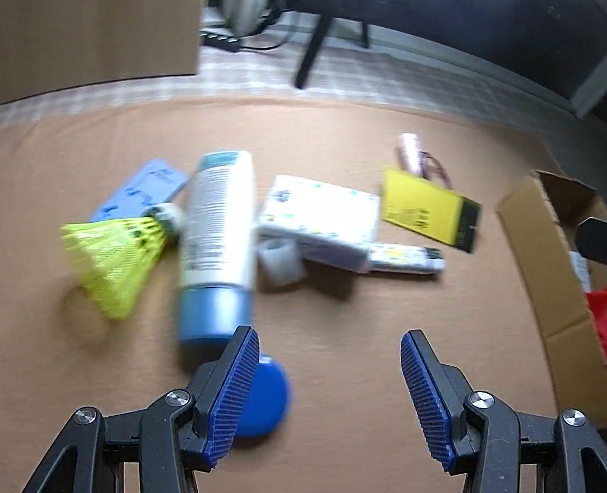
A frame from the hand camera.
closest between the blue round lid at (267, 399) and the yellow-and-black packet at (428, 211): The blue round lid.
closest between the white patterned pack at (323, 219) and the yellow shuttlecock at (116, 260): The yellow shuttlecock.
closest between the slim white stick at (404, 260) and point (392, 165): The slim white stick at (404, 260).
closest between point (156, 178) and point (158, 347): Point (158, 347).
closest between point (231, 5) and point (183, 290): Point (183, 290).
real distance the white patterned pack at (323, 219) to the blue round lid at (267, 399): 4.5 inches.
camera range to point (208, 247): 7.5 inches.
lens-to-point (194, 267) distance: 7.2 inches.
